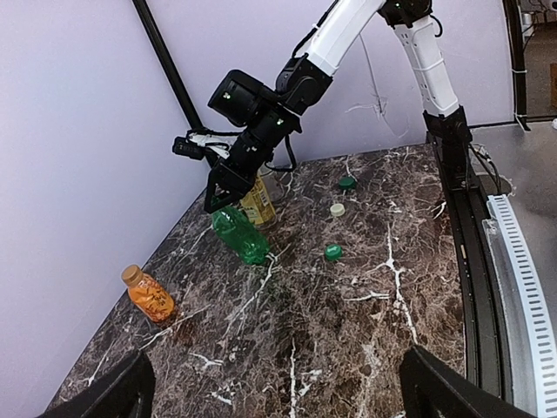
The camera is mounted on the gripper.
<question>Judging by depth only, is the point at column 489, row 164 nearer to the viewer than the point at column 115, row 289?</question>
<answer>yes</answer>
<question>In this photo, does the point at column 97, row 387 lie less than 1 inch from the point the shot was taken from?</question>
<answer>no</answer>
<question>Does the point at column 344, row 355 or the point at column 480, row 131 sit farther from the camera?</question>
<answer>the point at column 480, row 131</answer>
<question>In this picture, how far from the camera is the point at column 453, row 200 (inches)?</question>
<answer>20.0 inches</answer>
